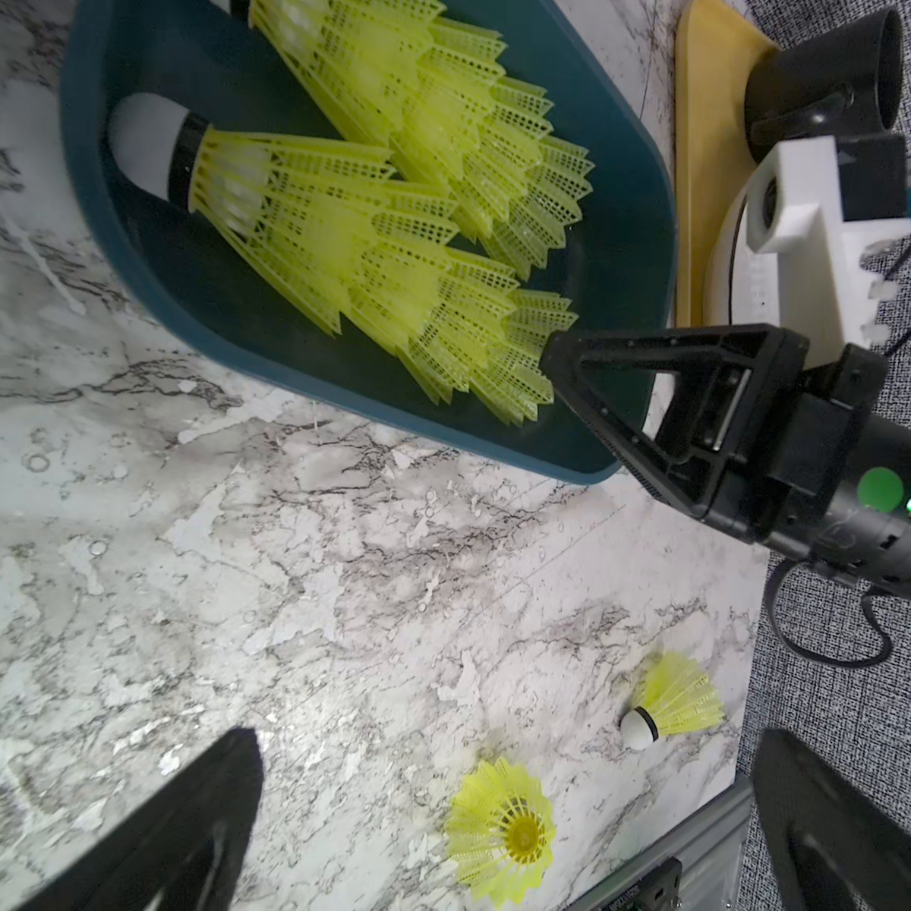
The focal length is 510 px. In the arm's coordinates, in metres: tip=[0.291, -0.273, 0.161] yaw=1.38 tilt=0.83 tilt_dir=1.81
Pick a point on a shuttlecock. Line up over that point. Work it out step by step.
Shuttlecock: pixel (677, 700)
Spot straight below the gripper: (231, 558)
Error right in the image ≈ 0.301 m
Error up in the image ≈ -0.171 m
Image right, in the arm's axes = (cos(yaw), sin(yaw)) = (cos(1.38), sin(1.38)) = (0.190, 0.982)
Image up, in the arm's axes = (-sin(yaw), cos(yaw)) = (-0.982, 0.190)
Move = error right × image right + error up × image up = 0.301 × (0.190, 0.982) + (-0.171) × (-0.982, 0.190) = (0.225, 0.263) m
New position = tip + move = (0.291, -0.273) + (0.225, 0.263) = (0.516, -0.010) m
Distance to move = √(0.225² + 0.263²) = 0.346 m
Lined up already (within 0.02 m)? 0.346 ≥ 0.02, so no
